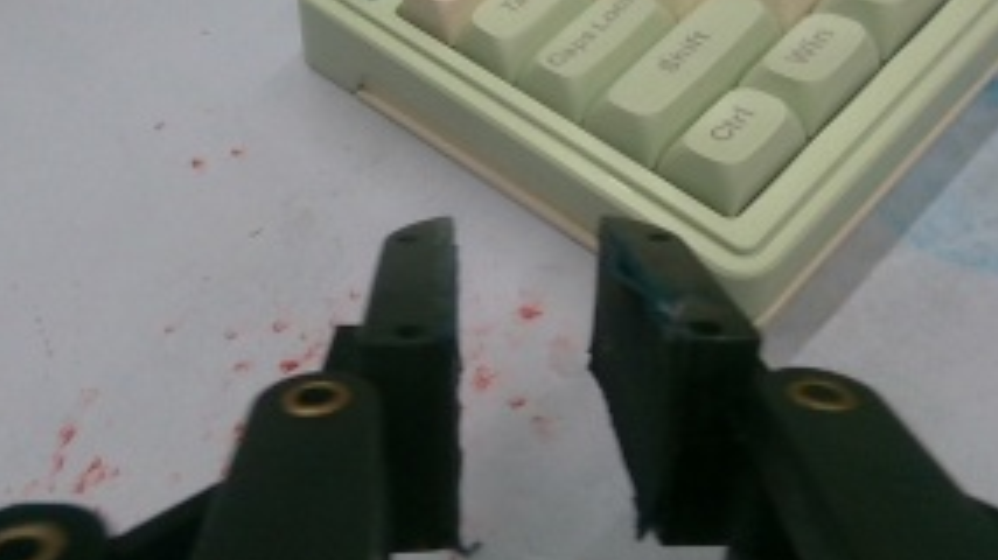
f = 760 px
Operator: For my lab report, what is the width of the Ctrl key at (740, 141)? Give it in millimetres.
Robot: 23 millimetres wide.
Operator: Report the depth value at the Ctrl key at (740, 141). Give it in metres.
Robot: The camera is 0.135 metres from the Ctrl key at (740, 141).
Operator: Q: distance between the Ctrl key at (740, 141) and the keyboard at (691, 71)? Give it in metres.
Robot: Best guess: 0.019 metres.
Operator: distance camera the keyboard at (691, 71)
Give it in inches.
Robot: 5.7 inches from the camera.
